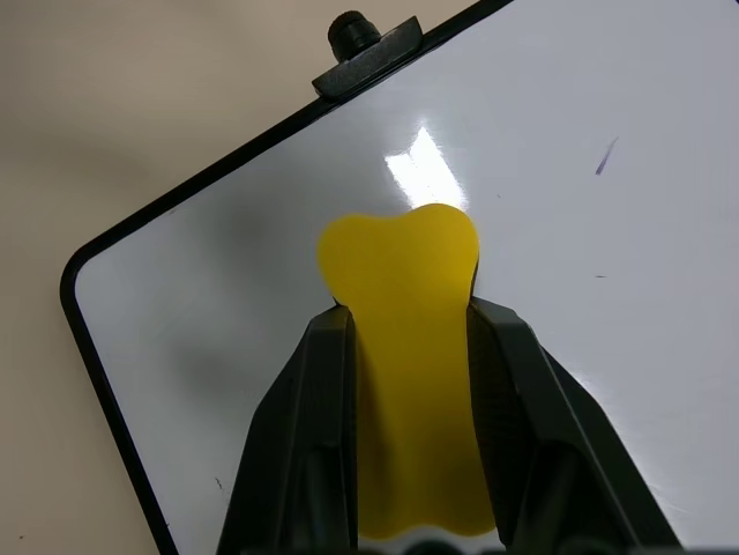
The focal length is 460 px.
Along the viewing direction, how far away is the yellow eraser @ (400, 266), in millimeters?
97 millimeters
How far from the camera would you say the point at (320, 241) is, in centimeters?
9.9 centimeters
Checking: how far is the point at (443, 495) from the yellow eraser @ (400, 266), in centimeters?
4.7 centimeters
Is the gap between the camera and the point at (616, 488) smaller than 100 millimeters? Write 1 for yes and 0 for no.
1
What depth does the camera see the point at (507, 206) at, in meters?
0.111 meters
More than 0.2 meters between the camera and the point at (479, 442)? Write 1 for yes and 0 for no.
0
